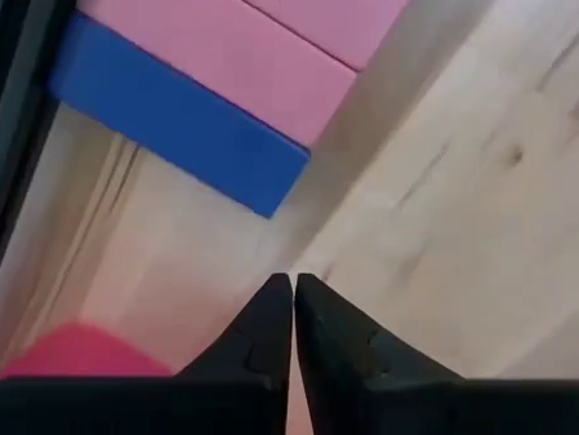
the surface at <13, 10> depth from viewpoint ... 10.1 centimeters
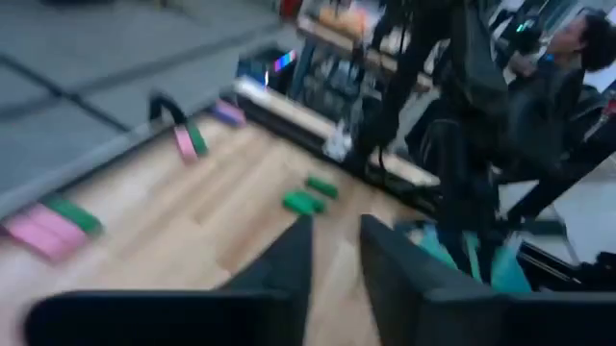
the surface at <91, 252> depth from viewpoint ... 41.8 centimeters
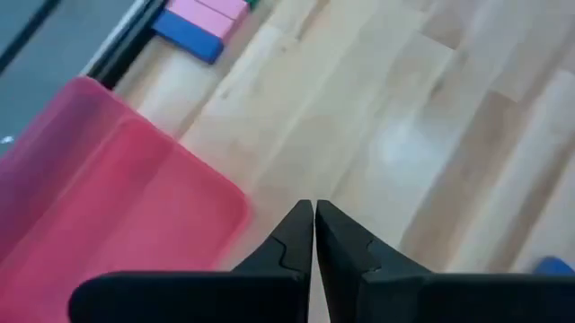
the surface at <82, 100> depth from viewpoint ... 24.5 centimeters
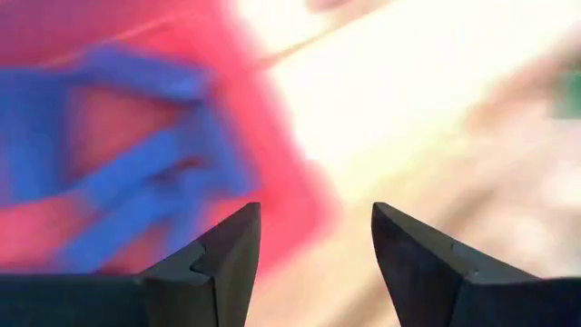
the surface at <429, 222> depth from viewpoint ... 31.4 centimeters
